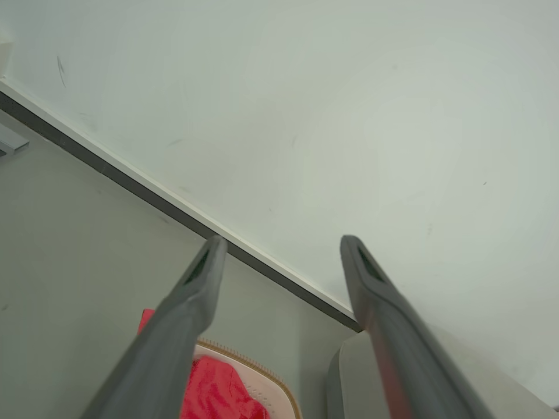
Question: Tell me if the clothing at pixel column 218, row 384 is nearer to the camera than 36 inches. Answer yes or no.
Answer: yes

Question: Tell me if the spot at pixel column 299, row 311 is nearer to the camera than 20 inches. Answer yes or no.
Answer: no

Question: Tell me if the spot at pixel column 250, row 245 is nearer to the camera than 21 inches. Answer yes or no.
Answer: no

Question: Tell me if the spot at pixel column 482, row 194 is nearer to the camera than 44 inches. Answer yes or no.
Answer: yes

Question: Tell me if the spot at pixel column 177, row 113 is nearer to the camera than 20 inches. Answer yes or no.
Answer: no

